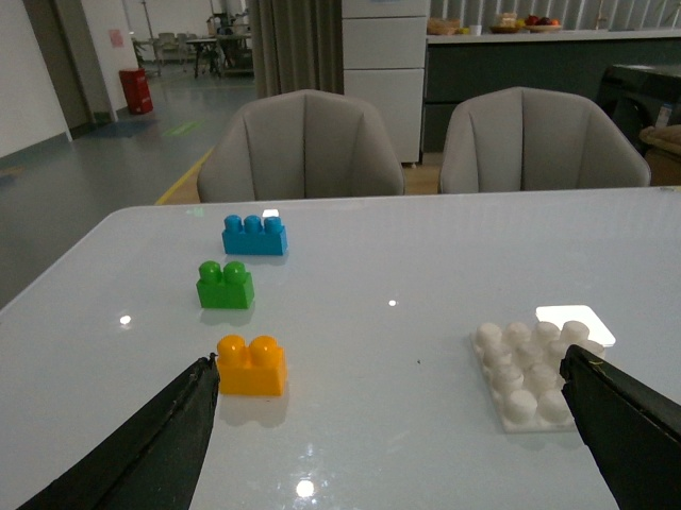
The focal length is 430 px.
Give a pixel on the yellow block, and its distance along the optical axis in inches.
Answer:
<251, 363>, 16.1 inches
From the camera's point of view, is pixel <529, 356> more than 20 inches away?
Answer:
no
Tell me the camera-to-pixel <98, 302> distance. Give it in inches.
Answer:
~23.0 inches
